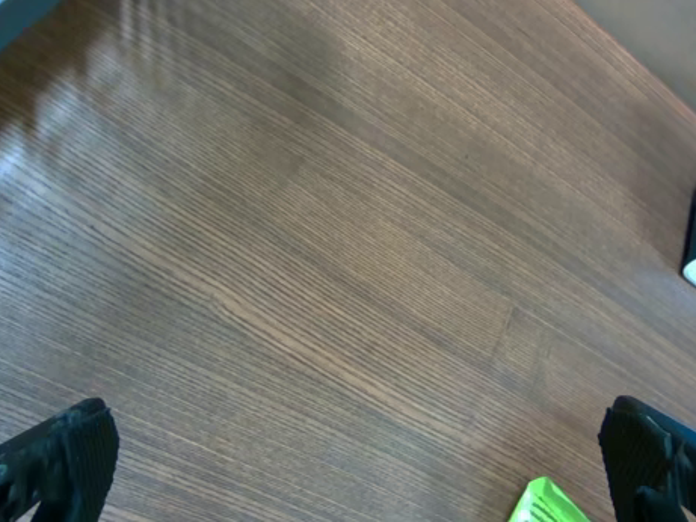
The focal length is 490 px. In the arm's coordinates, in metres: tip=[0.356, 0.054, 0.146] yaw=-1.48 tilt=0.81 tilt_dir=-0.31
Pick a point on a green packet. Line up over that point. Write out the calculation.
Green packet: at (544, 494)
Where the gripper would land: (231, 402)
Gap right in the image ~ 0.171 m
Gap up in the image ~ -0.049 m
Image right, in the arm's axes = (cos(yaw), sin(yaw)) = (cos(-1.48), sin(-1.48)) = (0.091, -0.996)
Image up, in the arm's axes = (-sin(yaw), cos(yaw)) = (0.996, 0.091)
Move = gap right * image right + gap up * image up = 0.171 * (0.091, -0.996) + (-0.049) * (0.996, 0.091) = (-0.033, -0.175) m
Goal = tip + move = (0.356, 0.054) + (-0.033, -0.175) = (0.323, -0.121) m
Length of the move = sqrt((-0.033)**2 + (-0.175)**2) = 0.178 m
Lined up to begin with (within 0.02 m)? 0.178 >= 0.02, so no
